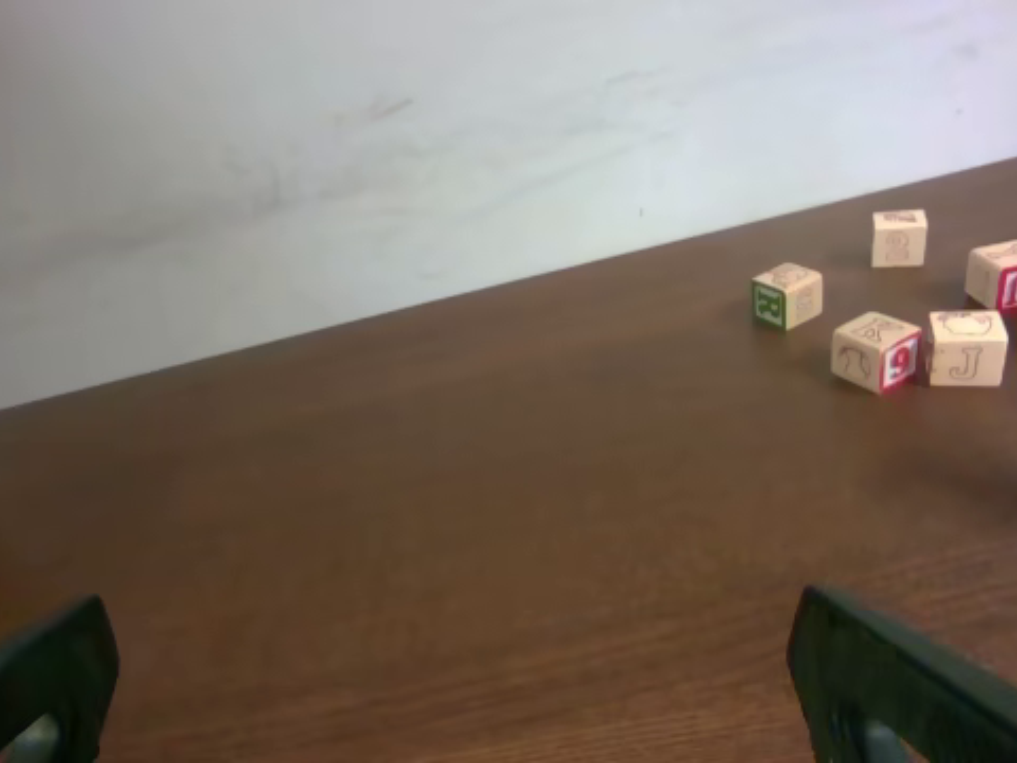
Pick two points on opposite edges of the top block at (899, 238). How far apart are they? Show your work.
True size ≈ 3.6 cm
Endpoints: (899, 213), (899, 265)
Apparent size = 265 − 213 = 52 px
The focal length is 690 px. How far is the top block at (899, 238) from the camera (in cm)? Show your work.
Depth = focal length × true size ÷ apparent size = 690 × 3.6 ÷ 52 = 47.8 cm
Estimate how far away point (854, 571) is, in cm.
28.6
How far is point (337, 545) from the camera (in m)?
0.382
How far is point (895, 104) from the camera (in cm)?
55.7
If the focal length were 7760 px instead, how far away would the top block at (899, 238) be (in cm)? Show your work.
Depth = focal length × true size ÷ apparent size = 7760 × 3.6 ÷ 52 = 537.2 cm
